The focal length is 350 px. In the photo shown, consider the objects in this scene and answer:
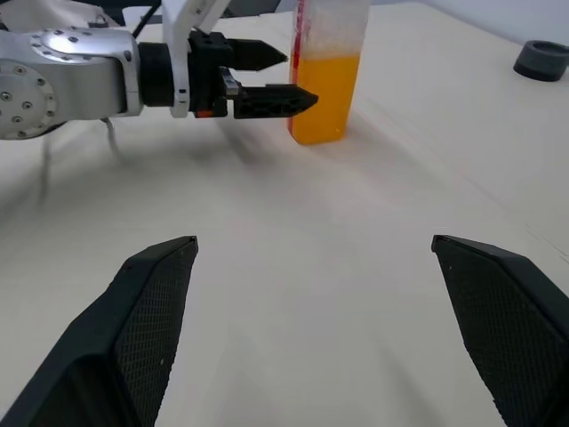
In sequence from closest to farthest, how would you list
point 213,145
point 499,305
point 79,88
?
point 499,305 < point 79,88 < point 213,145

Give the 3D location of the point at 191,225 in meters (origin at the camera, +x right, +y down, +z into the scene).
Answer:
(-0.066, 0.008, 0.268)

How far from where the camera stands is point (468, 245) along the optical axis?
0.09 meters

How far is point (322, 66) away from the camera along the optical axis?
301 millimetres

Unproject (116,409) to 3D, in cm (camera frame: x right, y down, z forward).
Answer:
(-2.8, 3.4, 6.1)

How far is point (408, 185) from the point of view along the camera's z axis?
0.31m

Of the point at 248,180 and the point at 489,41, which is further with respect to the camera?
the point at 489,41

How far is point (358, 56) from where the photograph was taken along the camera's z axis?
0.31 meters

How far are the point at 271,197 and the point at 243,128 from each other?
11.2 centimetres

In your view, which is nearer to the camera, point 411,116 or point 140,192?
point 140,192

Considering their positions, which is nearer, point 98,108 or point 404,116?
point 98,108

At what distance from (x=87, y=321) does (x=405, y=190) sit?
288 mm

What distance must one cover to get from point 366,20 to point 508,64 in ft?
1.24

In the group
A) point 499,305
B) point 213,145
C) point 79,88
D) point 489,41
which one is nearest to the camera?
point 499,305

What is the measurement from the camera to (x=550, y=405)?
0.06 metres

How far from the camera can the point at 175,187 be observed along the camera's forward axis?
0.982ft

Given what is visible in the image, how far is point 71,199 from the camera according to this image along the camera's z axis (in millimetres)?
286

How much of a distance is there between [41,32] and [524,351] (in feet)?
1.07

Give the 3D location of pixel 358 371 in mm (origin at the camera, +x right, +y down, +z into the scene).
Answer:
(45, 87, 194)

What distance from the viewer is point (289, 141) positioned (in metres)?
0.36

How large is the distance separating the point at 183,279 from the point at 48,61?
0.23 metres

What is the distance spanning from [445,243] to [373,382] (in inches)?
4.89

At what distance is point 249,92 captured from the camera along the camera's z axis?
0.906 ft
